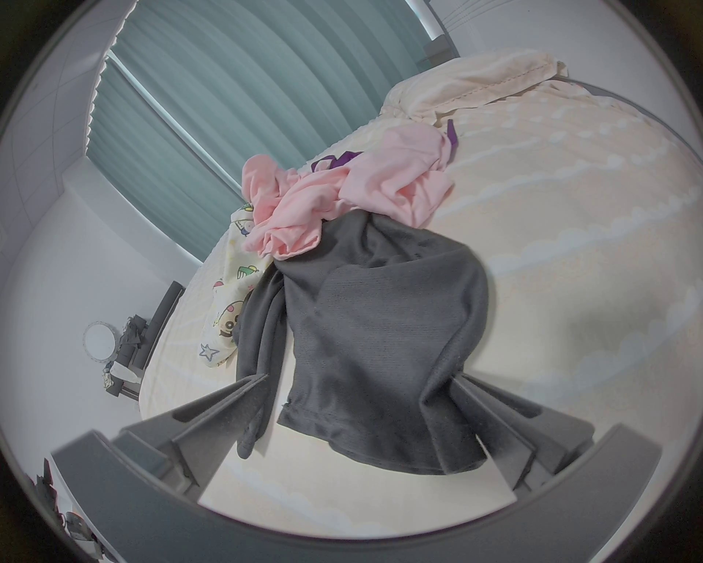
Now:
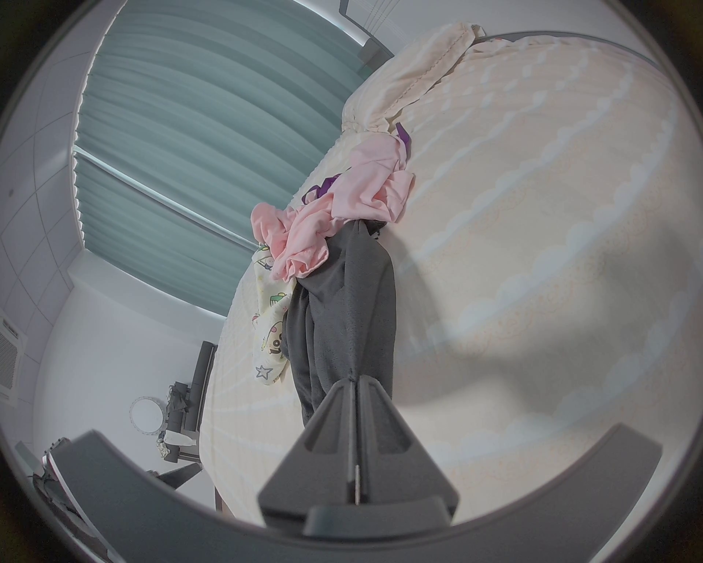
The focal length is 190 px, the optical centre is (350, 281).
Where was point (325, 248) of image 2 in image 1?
[317, 233]
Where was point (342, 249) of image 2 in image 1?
[339, 240]
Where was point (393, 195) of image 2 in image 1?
[422, 196]
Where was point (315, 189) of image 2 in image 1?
[331, 159]
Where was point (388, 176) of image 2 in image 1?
[422, 172]
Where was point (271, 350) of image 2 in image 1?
[222, 331]
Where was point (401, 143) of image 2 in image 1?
[447, 142]
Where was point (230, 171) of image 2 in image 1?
[252, 117]
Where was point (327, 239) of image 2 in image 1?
[324, 222]
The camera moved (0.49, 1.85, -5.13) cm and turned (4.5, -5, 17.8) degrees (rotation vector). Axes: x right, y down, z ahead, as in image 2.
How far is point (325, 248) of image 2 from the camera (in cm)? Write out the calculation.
Match in image 1: (317, 233)
Lens distortion: small
Corrected for the turn = (317, 233) rotated by (-4.5, 5, -17.8) degrees = (324, 258)
Shift in y = 258 - 248 = 10 px
Pixels from centre = 258 - 281 = -23 px
Depth = (focal length × move down - pixels from centre × move ahead) / shift = (190 × 1.85 - (-23) × (-5.13)) / 10 = (351.5 - 117.99) / 10 = 233.51 / 10 = 23.4 cm
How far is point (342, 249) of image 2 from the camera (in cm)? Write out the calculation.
Match in image 1: (339, 240)
Lens distortion: small
Corrected for the turn = (339, 240) rotated by (-4.5, 5, -17.8) degrees = (346, 258)
Shift in y = 258 - 249 = 9 px, too small to triangulate
Estimated depth ≈ 22.9 cm
